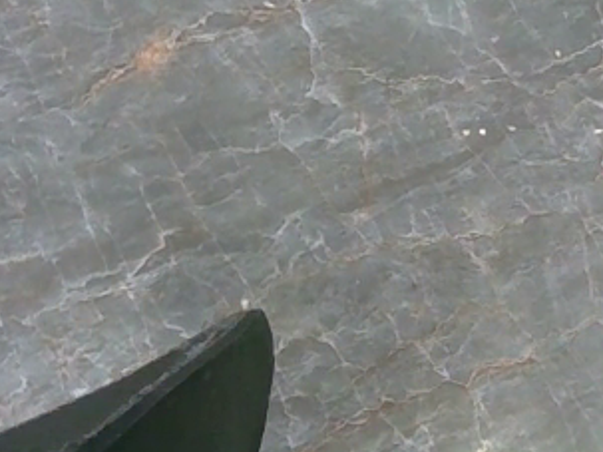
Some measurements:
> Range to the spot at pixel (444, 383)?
335 millimetres
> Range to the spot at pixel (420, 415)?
332 millimetres
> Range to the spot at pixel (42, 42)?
357 millimetres
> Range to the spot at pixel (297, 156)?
354 millimetres
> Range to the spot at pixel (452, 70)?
370 millimetres
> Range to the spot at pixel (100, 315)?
333 millimetres
